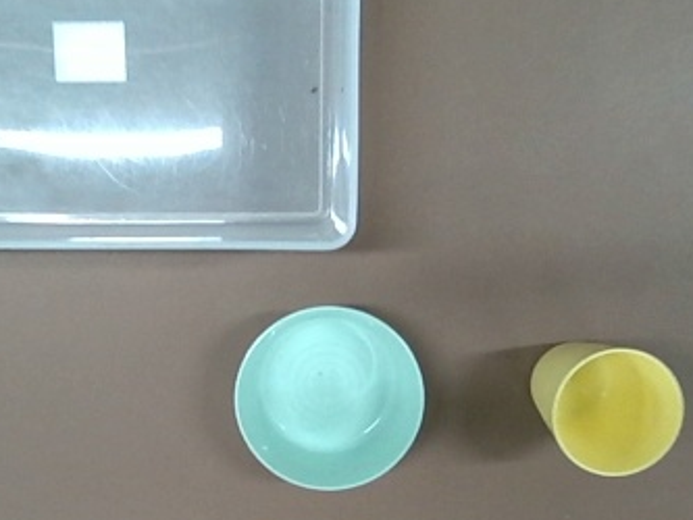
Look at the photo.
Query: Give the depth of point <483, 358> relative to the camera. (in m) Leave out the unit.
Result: 0.548
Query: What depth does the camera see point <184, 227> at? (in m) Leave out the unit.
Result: 0.525
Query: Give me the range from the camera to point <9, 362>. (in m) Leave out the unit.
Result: 0.528
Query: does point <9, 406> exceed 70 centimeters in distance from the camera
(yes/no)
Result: no
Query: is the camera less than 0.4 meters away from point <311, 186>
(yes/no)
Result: no
